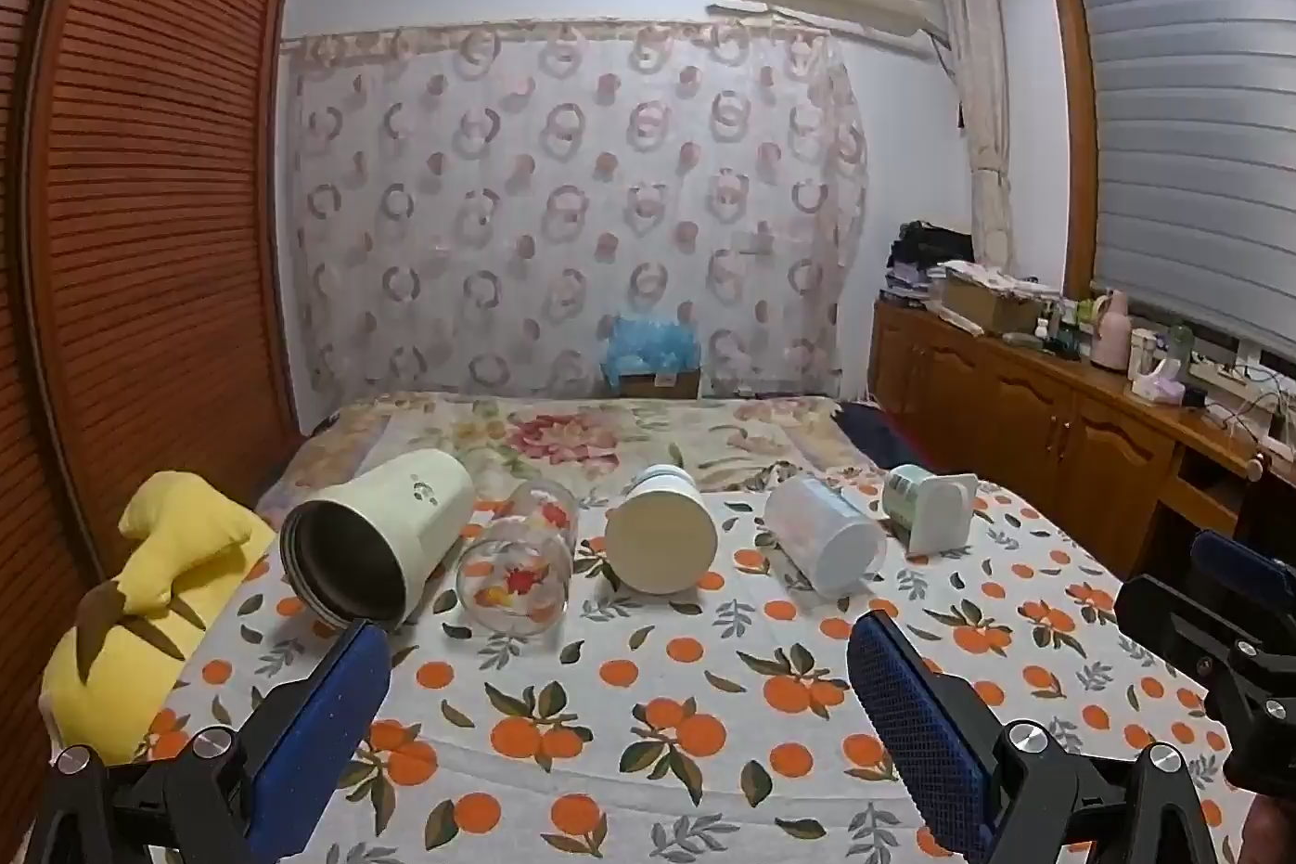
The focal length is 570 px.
1. At a 100 mm opening, is the white paper-style cup at pixel (661, 530) narrow enough for the gripper fingers?
yes
2. Along the camera's depth axis, is the orange-print cloth at pixel (622, 757) closer or farther than the white square-based cup at pixel (933, 511)?
closer
3. Relative to the orange-print cloth at pixel (622, 757), which way is the yellow plush toy in the photo: right or left?
left
4. If the white square-based cup at pixel (933, 511) stays put, which way does the white paper-style cup at pixel (661, 530) go to reach it, right or left?
right
5. hey, quick one: if someone slid the yellow plush toy over to the orange-print cloth at pixel (622, 757), would it be getting closer to the camera or farther from it?
closer
6. Which way does the translucent plastic cup at pixel (827, 539) have to go in the picture to reach the orange-print cloth at pixel (622, 757)? Up or down?
down
7. Moving the orange-print cloth at pixel (622, 757) toward the translucent plastic cup at pixel (827, 539): is that a move to the left or to the right in this view?
right
8. Which direction on screen, down or up, brings the orange-print cloth at pixel (622, 757) to the white paper-style cup at pixel (661, 530)?
up
